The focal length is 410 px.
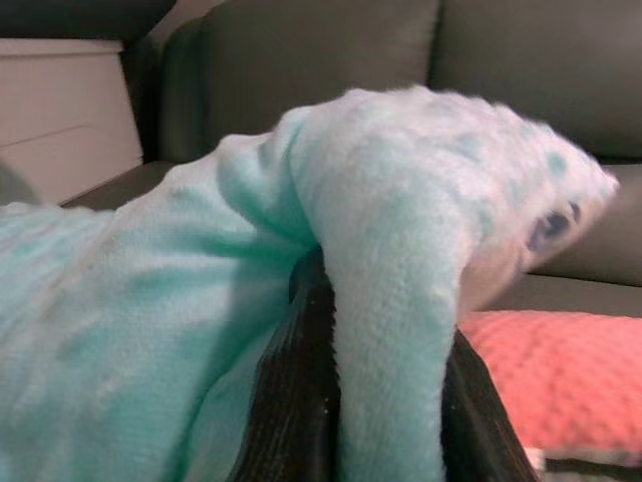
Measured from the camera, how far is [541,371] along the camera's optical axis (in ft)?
1.477

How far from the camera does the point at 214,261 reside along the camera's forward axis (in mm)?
103

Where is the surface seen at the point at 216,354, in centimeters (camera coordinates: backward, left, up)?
(-9.1, 2.4, -2.6)

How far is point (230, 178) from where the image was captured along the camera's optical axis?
0.111 m

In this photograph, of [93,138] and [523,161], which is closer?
[523,161]

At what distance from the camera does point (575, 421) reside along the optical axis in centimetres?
41.1

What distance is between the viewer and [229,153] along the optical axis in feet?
0.387

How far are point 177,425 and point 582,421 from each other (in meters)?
0.462

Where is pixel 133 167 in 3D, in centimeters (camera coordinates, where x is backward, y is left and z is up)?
(-102.5, 47.4, 18.2)

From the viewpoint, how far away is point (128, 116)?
992 millimetres

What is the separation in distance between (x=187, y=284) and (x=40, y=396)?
39mm

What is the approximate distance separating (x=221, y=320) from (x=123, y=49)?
3.561 ft

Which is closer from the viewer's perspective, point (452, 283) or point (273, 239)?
point (452, 283)

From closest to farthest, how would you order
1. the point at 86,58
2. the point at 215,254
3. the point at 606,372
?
the point at 215,254 → the point at 606,372 → the point at 86,58

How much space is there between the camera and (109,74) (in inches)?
36.36

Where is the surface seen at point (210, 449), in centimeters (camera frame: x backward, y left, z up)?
(-7.8, 2.1, -4.0)

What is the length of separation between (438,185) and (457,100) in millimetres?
72

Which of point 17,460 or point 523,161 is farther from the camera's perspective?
point 523,161

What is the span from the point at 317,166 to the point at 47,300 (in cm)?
8.2

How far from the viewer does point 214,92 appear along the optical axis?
96.1cm

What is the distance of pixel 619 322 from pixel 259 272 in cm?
56.0

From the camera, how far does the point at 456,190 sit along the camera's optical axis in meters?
0.069

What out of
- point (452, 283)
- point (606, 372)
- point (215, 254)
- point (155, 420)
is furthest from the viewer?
point (606, 372)
